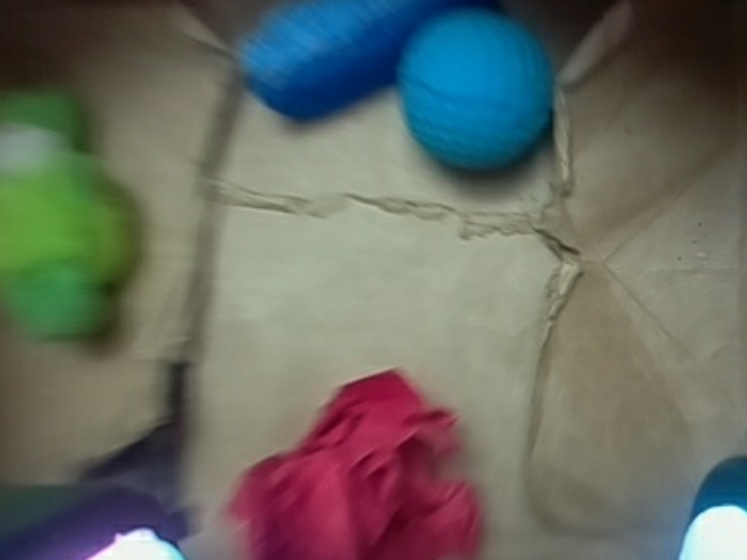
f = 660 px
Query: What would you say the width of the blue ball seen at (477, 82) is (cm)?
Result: 3.7 centimeters
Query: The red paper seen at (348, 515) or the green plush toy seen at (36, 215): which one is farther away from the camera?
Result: The green plush toy
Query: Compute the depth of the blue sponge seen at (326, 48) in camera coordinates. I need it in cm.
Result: 17.4 centimeters
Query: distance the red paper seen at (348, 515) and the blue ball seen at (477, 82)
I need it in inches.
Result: 4.1 inches
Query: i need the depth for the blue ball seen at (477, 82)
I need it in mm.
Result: 156 millimeters
